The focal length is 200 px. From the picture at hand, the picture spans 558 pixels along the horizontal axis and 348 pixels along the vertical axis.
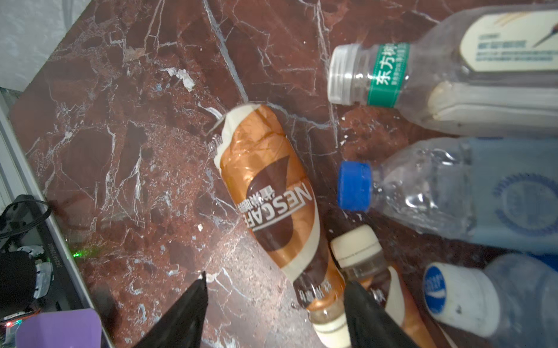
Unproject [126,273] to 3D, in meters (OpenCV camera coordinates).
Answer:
(-0.164, 0.100, 0.208)

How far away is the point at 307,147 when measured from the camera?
182mm

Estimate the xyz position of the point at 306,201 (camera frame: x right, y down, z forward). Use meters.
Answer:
(0.018, 0.017, 0.130)

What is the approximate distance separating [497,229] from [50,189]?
1.420 feet

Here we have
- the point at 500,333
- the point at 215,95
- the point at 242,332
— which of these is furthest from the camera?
the point at 215,95

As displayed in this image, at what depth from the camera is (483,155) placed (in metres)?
0.106

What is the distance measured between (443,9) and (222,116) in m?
0.212

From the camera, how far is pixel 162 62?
236mm

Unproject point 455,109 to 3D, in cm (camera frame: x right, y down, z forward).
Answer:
(10.3, -3.5, 12.0)

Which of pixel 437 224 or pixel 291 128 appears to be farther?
pixel 291 128

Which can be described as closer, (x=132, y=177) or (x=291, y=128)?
(x=291, y=128)

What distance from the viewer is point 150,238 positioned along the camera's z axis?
0.680 ft

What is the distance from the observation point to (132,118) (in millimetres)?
235

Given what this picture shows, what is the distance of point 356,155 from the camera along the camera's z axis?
0.563 feet

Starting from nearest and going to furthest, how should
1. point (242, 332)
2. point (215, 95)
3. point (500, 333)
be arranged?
1. point (500, 333)
2. point (242, 332)
3. point (215, 95)

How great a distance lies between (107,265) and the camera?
0.215m

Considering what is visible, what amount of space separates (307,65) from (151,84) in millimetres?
184

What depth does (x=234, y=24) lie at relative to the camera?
21.9cm

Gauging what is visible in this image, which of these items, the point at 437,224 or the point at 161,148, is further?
the point at 161,148

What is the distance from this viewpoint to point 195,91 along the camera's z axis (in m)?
0.219

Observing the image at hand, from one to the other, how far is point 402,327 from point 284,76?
20.1 centimetres

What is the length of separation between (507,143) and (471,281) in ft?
0.228

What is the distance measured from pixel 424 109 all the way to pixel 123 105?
309mm
